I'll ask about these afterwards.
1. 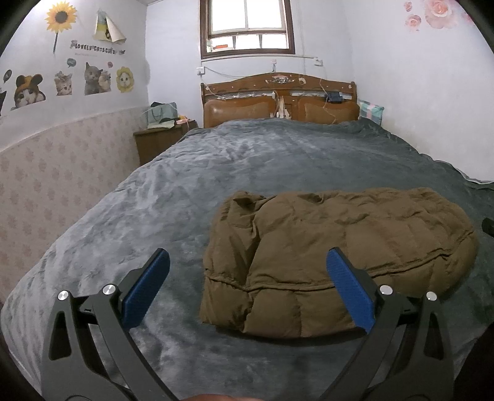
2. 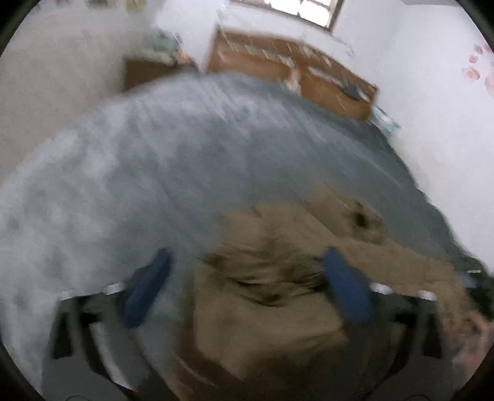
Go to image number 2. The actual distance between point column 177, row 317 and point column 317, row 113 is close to 1.47 m.
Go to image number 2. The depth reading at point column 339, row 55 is 1.38 m.
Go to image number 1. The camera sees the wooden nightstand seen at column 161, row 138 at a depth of 1.75 m.
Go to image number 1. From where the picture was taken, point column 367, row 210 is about 0.27 m away.
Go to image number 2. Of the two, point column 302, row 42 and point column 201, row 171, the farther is point column 302, row 42.
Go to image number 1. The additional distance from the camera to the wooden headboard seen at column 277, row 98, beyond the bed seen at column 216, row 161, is 1.00 m.
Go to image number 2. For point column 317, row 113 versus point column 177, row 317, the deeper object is point column 317, row 113.
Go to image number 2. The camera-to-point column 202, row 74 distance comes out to 1.19 m.
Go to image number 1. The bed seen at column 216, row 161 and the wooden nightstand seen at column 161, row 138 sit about 1.24 m from each other.
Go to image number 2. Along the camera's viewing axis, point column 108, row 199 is 0.24 m out.
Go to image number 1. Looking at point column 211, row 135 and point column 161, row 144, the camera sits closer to point column 211, row 135.
